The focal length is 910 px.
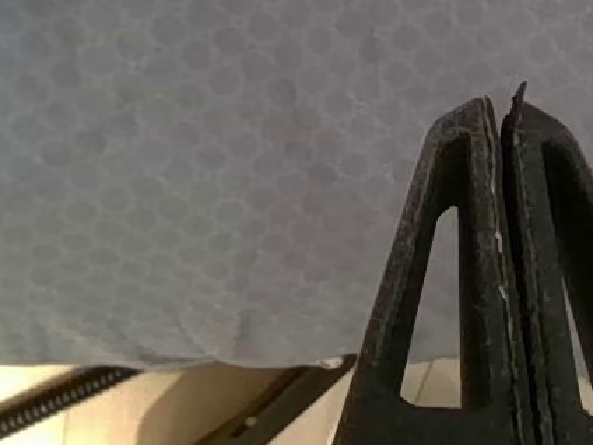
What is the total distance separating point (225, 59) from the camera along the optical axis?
197 mm

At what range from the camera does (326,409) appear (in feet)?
1.905

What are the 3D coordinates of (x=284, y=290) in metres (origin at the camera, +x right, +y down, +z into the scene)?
(-0.002, 0.017, 0.237)

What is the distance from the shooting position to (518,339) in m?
0.089

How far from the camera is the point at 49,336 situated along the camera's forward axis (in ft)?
0.822

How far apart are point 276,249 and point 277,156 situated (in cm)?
2.6

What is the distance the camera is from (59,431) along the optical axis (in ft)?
2.479

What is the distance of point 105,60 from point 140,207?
0.035 metres

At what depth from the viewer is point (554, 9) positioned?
0.691 ft

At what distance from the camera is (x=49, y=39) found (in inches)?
7.56

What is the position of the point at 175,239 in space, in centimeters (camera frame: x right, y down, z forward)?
(-2.7, 0.4, 21.9)

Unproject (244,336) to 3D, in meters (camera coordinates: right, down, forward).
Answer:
(-0.013, 0.031, 0.257)

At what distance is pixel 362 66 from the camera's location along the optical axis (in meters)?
0.206

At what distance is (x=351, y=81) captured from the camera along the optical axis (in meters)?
0.206

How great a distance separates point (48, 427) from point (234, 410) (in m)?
0.143
